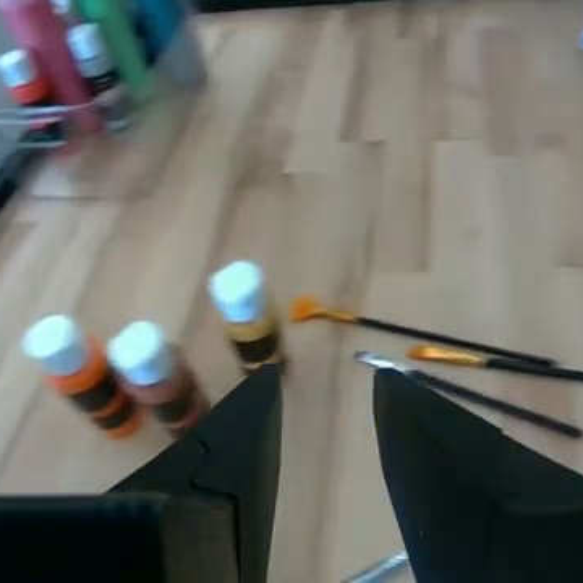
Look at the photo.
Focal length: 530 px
gripper lateral delta to the brushes at (519, 368): right by 13.9 centimetres
the brushes at (519, 368) approach depth from fingertips: 19.7 centimetres
